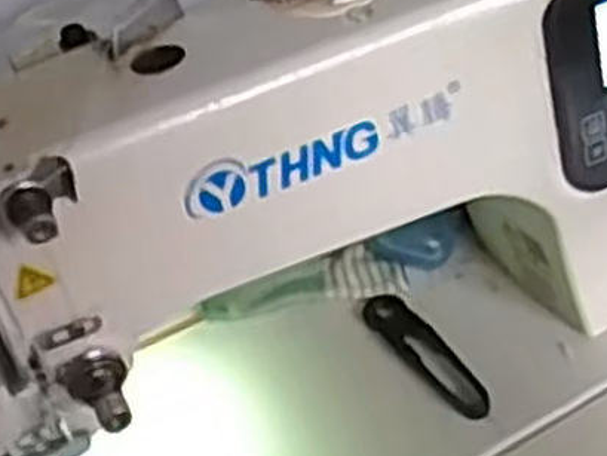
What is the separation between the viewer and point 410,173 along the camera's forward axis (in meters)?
0.48

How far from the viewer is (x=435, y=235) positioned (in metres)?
0.65

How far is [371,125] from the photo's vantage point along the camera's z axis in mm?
462

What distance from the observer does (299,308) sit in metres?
0.66

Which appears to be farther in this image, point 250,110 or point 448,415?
point 448,415

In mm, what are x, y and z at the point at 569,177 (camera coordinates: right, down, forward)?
(123, -23, 512)

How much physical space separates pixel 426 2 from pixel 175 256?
0.14 m

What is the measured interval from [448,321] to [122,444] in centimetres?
18.4

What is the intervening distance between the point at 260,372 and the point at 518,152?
0.21 meters

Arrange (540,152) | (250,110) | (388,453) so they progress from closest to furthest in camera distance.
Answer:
(250,110) → (540,152) → (388,453)

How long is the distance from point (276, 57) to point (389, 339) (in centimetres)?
22.8

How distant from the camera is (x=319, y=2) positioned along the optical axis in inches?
18.34

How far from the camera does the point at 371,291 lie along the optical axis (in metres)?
0.65

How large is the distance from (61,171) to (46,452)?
15.0 centimetres

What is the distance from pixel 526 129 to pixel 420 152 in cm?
5.1

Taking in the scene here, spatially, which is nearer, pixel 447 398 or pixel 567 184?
pixel 567 184

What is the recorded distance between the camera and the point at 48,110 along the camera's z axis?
43.8 cm

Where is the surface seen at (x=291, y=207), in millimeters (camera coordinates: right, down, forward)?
(-5, -9, 471)

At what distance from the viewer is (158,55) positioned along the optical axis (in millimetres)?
456

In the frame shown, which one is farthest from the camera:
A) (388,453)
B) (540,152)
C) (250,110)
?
(388,453)

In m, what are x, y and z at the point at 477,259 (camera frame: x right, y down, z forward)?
(0.103, 0.018, 0.660)

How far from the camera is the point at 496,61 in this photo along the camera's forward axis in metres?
0.47

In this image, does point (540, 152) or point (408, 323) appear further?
point (408, 323)
